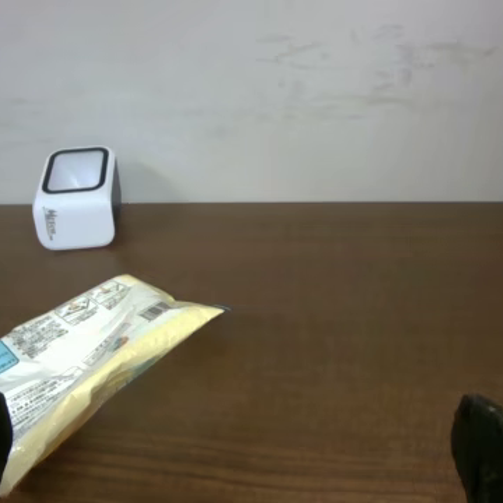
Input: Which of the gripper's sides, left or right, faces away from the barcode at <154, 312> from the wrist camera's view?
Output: right
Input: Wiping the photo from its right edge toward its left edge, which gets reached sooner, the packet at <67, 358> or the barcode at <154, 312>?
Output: the barcode
